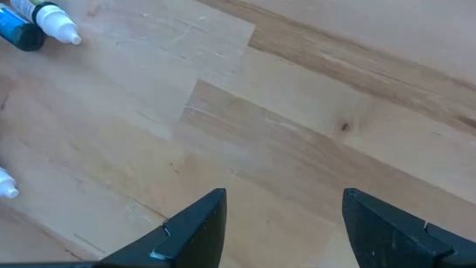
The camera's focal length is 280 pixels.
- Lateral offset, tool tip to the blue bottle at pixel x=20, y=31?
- left: 165 millimeters
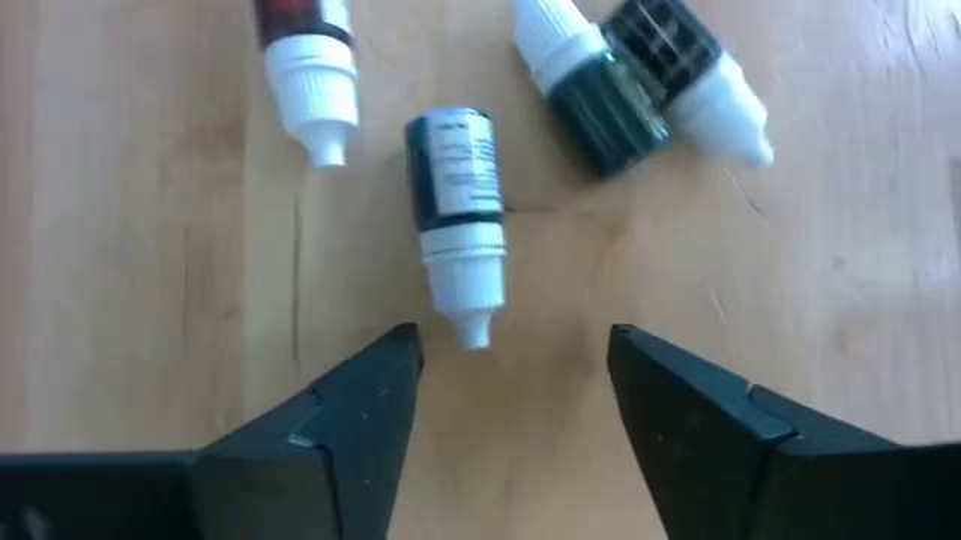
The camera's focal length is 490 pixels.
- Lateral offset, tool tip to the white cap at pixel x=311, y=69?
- left: 41 millimeters
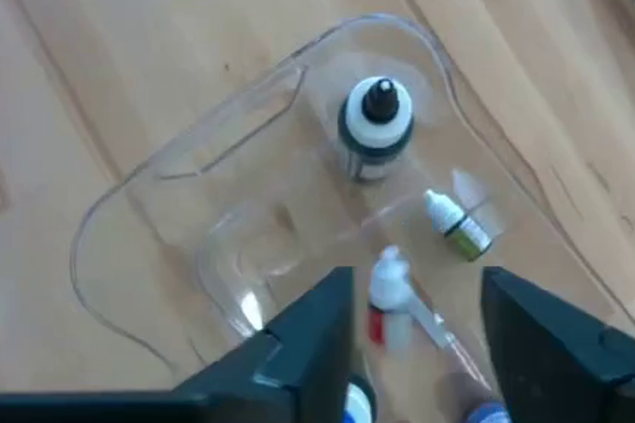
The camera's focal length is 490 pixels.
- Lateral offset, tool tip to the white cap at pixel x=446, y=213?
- right: 26 millimeters
